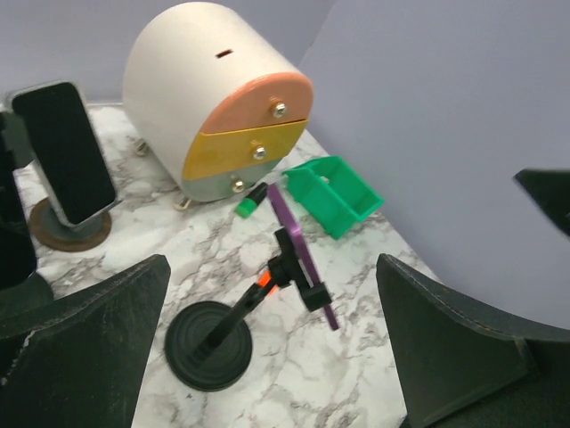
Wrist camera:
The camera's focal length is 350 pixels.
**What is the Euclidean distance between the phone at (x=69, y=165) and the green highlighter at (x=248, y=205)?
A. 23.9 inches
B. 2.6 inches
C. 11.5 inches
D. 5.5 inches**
C.

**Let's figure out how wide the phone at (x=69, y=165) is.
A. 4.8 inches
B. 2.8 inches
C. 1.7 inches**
B.

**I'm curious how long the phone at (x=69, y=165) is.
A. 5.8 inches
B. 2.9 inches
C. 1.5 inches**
A.

